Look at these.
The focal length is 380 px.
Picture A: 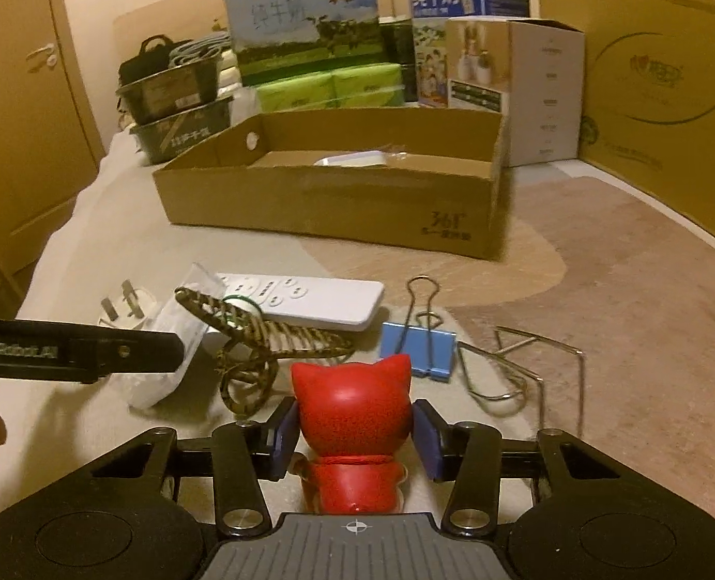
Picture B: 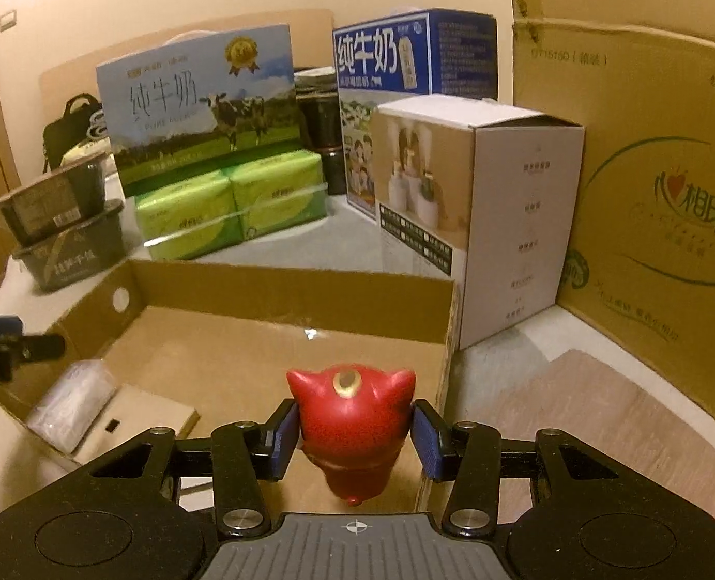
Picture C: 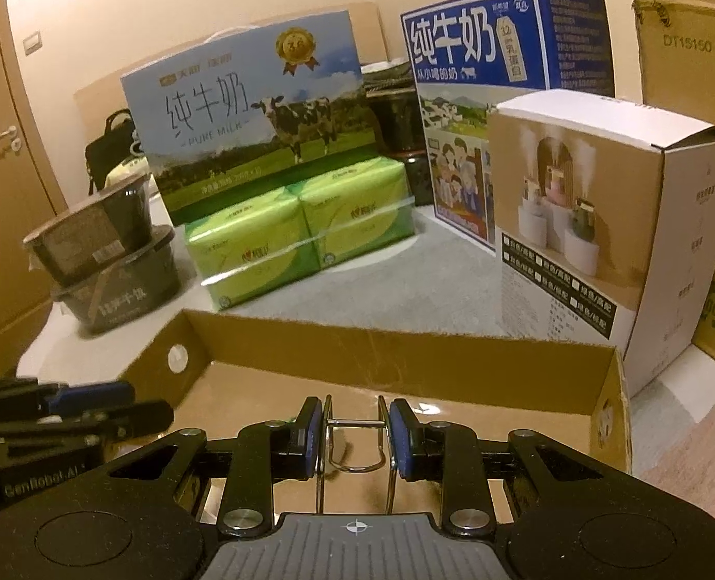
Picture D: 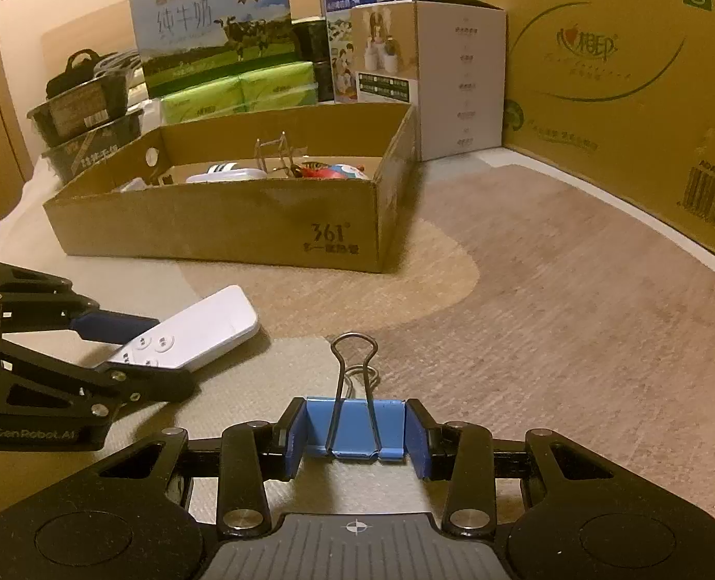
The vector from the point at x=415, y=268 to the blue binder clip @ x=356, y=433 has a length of 144 mm.
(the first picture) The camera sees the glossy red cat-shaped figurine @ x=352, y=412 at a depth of 119 mm.
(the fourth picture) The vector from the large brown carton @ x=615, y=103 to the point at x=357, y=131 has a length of 279 mm.
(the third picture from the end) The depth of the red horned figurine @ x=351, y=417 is 117 mm.
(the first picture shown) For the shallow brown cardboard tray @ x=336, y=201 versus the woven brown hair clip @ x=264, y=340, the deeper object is the shallow brown cardboard tray.
